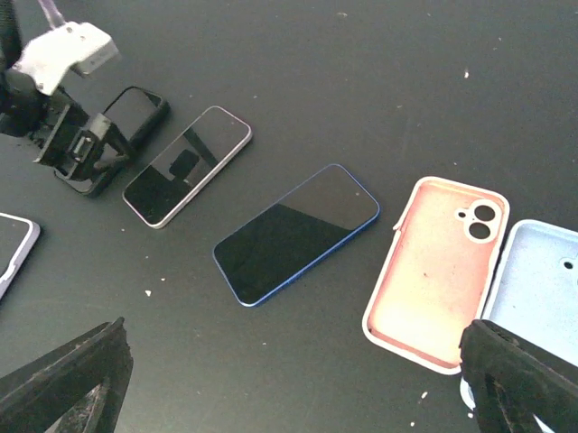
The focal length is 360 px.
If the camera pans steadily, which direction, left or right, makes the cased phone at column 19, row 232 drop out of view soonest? right
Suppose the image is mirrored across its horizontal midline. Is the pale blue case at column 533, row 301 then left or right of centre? right
